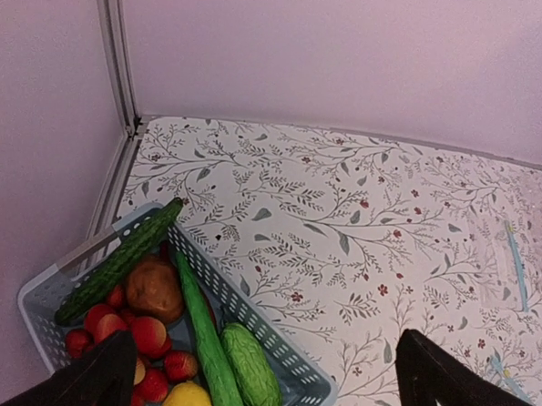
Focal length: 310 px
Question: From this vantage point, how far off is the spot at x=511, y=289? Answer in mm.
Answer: 436

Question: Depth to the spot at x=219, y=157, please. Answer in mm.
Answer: 518

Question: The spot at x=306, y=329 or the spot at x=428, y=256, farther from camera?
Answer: spot at x=428, y=256

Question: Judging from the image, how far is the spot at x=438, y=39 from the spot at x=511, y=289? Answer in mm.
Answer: 472

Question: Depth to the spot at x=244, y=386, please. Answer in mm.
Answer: 290

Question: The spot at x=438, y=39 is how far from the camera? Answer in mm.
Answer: 448

